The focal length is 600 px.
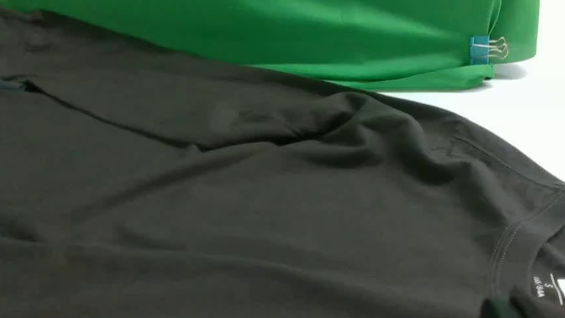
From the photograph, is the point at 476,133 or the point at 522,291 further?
the point at 476,133

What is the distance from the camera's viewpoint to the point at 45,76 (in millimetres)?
682

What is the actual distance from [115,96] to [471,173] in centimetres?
37.8

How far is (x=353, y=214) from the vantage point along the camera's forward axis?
0.438 metres

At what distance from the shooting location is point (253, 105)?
596 mm

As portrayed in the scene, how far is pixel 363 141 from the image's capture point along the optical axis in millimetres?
513

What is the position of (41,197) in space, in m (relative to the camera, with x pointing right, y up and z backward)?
(-0.184, -0.030, -0.482)

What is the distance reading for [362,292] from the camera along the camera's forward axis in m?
0.359

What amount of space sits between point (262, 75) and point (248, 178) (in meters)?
0.196

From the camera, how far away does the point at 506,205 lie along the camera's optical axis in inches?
16.71

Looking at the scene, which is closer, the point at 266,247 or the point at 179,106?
the point at 266,247

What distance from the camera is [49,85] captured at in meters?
0.662

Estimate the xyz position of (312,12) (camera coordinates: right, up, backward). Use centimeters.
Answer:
(3.4, 16.2, -67.0)

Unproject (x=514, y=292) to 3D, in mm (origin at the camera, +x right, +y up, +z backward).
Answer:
(136, -78, -336)

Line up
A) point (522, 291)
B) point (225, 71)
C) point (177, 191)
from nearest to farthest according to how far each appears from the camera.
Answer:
point (522, 291), point (177, 191), point (225, 71)

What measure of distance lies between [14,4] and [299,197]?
0.427m

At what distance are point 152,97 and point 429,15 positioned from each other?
12.47 inches

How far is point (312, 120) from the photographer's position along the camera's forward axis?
54.7 centimetres

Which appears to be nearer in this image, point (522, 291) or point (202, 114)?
point (522, 291)

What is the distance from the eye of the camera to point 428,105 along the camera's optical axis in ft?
1.812

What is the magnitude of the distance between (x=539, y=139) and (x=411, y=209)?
165 mm

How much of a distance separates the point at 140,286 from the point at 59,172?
6.99 inches

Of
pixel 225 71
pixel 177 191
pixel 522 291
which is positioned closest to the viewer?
pixel 522 291
